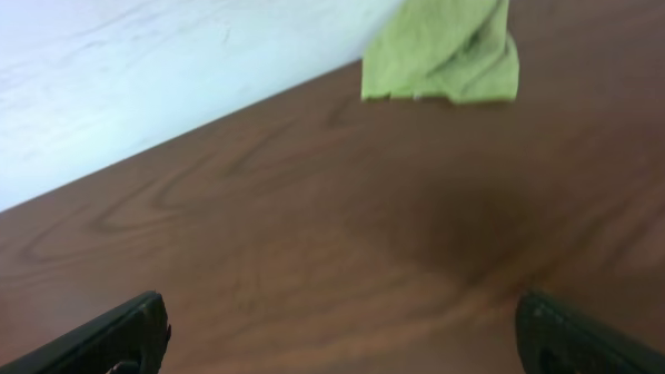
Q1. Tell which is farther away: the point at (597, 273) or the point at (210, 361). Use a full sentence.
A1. Measured from the camera, the farther of the point at (597, 273) and the point at (210, 361) is the point at (210, 361).

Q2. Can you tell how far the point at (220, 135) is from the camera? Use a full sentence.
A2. Seen from the camera, the point at (220, 135) lies at a depth of 47.5 cm.

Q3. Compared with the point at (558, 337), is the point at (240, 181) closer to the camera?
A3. no

